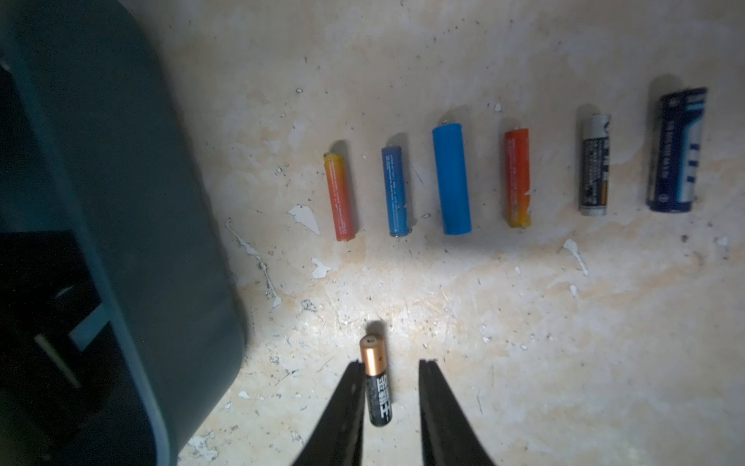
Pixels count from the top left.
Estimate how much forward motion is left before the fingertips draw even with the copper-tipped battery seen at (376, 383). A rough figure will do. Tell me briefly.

3cm in the pointing direction.

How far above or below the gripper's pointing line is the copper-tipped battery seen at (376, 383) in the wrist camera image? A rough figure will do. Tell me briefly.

Should be 5cm down.

